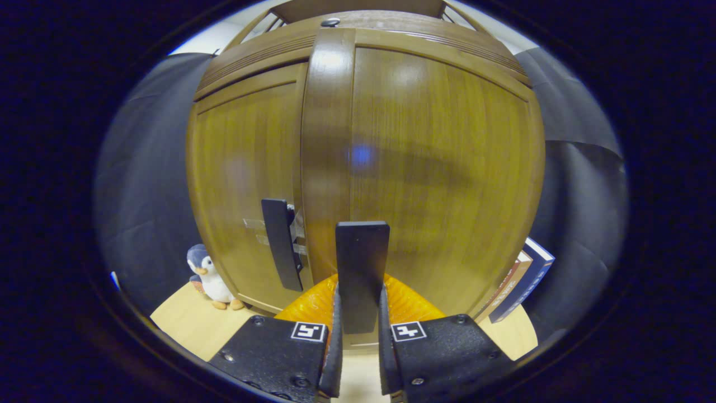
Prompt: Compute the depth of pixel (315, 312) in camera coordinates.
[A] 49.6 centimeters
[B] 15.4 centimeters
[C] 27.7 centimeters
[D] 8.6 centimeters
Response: [D]

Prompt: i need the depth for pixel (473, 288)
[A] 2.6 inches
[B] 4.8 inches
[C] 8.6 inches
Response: [C]

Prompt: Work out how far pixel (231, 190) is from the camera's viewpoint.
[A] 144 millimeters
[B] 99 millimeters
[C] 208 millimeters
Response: [C]

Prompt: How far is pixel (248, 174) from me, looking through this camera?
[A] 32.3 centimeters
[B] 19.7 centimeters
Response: [B]

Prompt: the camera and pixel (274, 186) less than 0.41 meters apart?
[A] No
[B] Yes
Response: [B]

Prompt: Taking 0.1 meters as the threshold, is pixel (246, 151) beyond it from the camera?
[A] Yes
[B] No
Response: [A]

